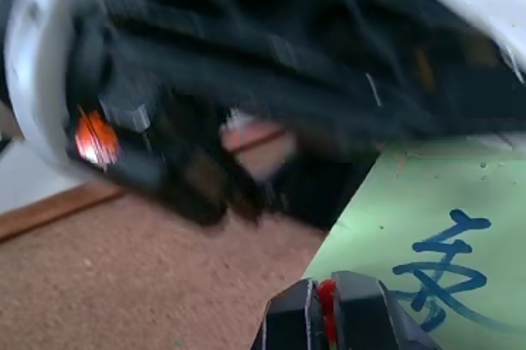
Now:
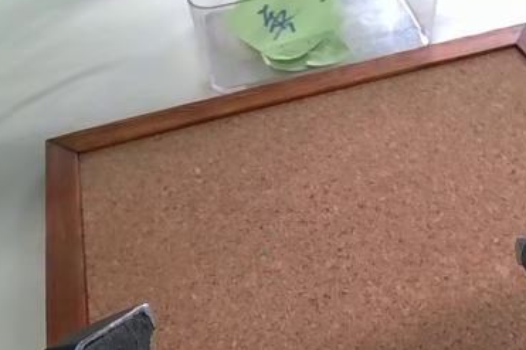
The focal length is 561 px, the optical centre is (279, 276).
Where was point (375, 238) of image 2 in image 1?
hidden
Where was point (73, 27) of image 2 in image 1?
out of view
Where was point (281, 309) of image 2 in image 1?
out of view
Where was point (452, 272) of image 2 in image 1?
hidden
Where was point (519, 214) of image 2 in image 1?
hidden
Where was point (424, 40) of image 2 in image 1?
hidden
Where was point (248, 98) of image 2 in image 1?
hidden
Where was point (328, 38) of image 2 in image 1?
hidden
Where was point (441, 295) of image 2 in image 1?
out of view
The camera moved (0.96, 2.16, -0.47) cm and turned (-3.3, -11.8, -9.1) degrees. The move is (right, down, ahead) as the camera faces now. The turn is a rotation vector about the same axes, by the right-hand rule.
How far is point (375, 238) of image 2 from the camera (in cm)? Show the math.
Same point in image 1: hidden, so can't triangulate
Estimated depth ≈ 25.4 cm
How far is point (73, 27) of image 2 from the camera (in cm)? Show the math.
Same point in image 1: out of view, so can't triangulate
Estimated depth ≈ 38.9 cm
